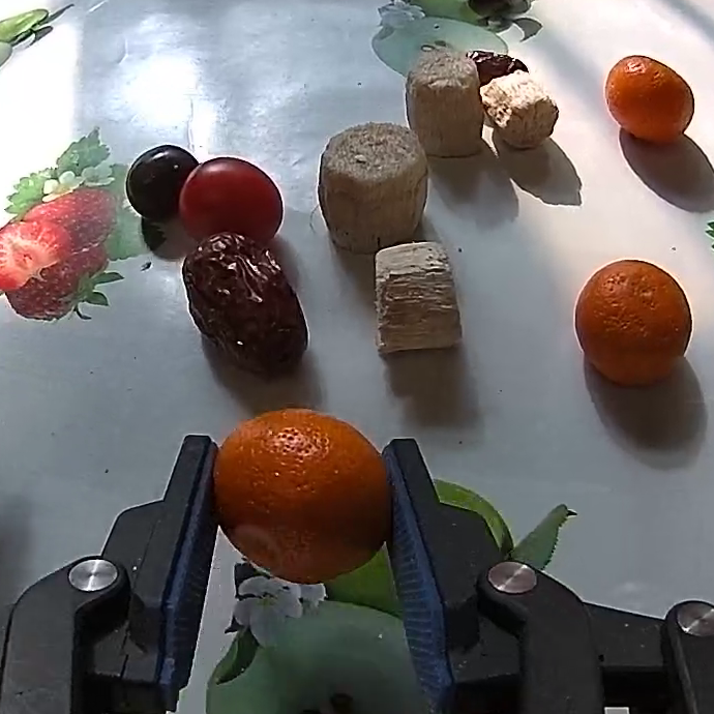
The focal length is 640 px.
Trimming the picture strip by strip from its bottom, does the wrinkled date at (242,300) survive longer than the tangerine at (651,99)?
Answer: no
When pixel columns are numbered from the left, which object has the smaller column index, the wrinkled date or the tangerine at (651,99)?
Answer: the wrinkled date
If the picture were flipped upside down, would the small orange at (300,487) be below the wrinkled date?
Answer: no
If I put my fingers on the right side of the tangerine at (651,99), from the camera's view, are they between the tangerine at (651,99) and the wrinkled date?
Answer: no
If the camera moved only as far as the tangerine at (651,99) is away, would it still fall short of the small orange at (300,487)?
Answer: no
